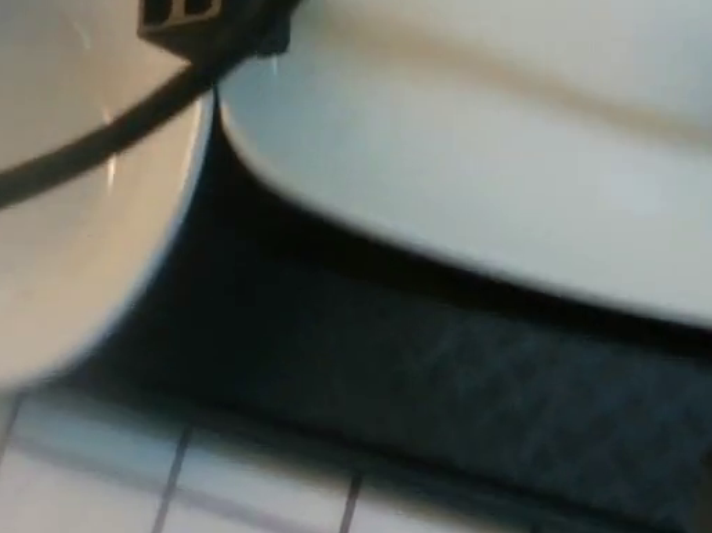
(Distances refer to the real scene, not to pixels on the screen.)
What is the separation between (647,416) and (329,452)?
85 mm

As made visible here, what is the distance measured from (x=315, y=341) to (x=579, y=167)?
8.7cm

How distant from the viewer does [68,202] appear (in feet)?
1.147

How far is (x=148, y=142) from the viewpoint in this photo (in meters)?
0.344

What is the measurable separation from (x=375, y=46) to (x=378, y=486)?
0.403 ft

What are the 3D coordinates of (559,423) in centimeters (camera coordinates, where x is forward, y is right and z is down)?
(33.7, 5.4, 4.2)

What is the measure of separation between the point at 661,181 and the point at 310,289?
10.0cm

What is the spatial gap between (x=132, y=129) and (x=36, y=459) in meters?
0.094

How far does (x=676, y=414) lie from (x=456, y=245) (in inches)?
2.87

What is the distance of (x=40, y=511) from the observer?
339 mm

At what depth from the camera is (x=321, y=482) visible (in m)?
0.338

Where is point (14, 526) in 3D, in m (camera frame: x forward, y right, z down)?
(0.338, -0.091, 0.070)

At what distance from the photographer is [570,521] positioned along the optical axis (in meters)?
0.330

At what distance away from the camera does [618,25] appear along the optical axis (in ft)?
1.160

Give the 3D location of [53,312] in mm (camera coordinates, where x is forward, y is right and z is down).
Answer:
(329, -80, 12)

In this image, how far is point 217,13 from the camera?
0.215 meters

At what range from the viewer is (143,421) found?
34.3cm

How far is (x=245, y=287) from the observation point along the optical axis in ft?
1.140
